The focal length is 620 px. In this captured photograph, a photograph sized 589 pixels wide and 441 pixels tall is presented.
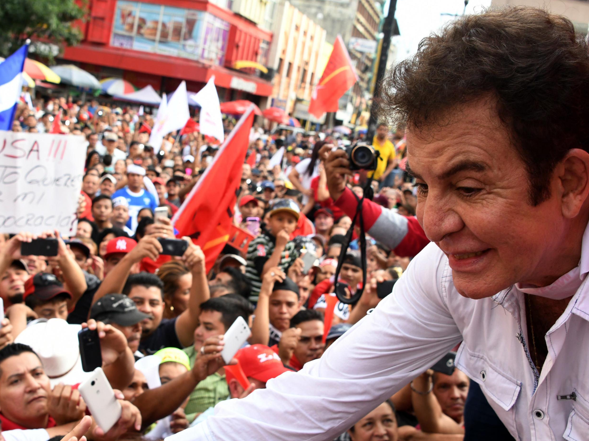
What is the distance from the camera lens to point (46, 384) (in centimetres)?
317

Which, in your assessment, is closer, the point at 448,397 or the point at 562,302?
the point at 562,302

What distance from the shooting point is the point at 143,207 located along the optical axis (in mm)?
8519

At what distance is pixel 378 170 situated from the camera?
985 centimetres

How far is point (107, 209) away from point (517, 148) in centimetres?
685

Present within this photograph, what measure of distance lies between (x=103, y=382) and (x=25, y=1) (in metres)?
26.9

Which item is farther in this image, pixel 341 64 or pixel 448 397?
pixel 341 64

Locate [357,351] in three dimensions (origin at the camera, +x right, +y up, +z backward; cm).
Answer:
(17, -36, -168)

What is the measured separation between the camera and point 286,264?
19.6 feet

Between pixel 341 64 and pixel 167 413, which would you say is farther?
pixel 341 64

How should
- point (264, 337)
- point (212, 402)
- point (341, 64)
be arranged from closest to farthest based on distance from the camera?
point (212, 402) < point (264, 337) < point (341, 64)

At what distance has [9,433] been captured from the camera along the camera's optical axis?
2.61m

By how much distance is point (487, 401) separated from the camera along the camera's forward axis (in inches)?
87.8

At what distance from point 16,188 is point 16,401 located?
1996mm

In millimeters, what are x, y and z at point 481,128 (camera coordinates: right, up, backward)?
(377, 185, -1245)

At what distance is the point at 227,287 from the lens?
17.5ft

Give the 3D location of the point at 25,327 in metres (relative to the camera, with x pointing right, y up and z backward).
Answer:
(-1.69, -0.67, -3.88)

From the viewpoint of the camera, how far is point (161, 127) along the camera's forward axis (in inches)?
427

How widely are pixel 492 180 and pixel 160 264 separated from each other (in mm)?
4929

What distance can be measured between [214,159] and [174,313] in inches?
62.5

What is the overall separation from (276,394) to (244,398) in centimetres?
9

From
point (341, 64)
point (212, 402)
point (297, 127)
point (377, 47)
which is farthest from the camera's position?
point (297, 127)

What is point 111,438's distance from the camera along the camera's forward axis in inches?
105
